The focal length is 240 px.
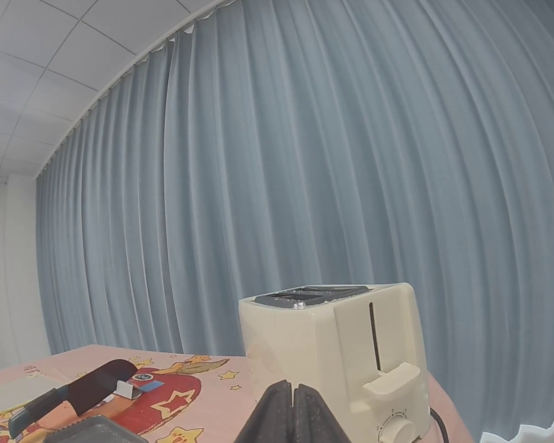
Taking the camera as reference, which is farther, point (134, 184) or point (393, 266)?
point (134, 184)

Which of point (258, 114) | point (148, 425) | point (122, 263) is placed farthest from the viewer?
point (122, 263)

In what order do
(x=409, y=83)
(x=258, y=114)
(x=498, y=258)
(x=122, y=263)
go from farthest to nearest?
1. (x=122, y=263)
2. (x=258, y=114)
3. (x=409, y=83)
4. (x=498, y=258)

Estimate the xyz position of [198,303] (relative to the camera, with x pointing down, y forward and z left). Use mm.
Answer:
(413, 1175, 416)

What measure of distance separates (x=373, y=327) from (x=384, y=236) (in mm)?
730

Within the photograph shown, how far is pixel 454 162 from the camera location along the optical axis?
30.34 inches

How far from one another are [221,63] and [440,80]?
1122mm

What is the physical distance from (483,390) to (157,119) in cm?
224.9

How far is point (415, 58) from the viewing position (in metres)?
0.859

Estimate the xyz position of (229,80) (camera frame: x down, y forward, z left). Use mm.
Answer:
(-771, 1233, 261)

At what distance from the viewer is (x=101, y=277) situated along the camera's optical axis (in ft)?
5.333

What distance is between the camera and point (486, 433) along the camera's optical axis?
1.831ft

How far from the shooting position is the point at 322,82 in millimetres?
1002

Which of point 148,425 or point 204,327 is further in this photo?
point 204,327

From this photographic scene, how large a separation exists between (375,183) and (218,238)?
756 millimetres

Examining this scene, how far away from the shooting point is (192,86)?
4.409 ft

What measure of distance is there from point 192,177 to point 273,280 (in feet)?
2.235

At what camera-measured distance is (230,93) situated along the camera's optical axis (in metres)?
1.214

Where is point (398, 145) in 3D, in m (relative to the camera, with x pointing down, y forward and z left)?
(-0.297, 0.835, -0.449)

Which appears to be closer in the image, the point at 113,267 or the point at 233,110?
the point at 233,110

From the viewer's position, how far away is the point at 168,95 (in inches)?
56.74

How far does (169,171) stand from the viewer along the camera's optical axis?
1316 mm

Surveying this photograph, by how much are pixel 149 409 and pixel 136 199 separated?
56.69 inches
